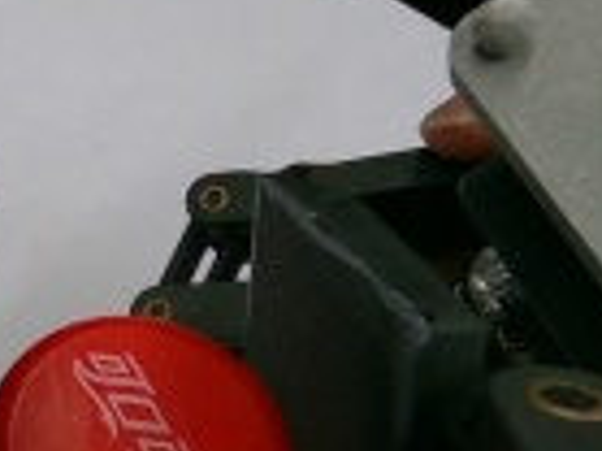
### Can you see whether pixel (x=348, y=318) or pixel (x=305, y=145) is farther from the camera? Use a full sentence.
Of pixel (x=348, y=318) and pixel (x=305, y=145), the camera is farther from pixel (x=305, y=145).

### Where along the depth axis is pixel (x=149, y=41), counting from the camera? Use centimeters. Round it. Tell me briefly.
Looking through the camera, pixel (x=149, y=41) is about 42cm away.

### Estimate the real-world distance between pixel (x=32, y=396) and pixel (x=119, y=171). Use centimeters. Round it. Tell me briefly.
The 3D distance between pixel (x=32, y=396) and pixel (x=119, y=171) comes to 29cm.

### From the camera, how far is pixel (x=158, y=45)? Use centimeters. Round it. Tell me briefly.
The camera is separated from pixel (x=158, y=45) by 42cm.

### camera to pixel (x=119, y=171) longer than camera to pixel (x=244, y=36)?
nope

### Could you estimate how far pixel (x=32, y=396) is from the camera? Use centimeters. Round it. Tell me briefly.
The camera's distance to pixel (x=32, y=396) comes out to 9cm.

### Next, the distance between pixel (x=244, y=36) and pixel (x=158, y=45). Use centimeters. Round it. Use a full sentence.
The actual distance between pixel (x=244, y=36) and pixel (x=158, y=45) is close to 5cm.

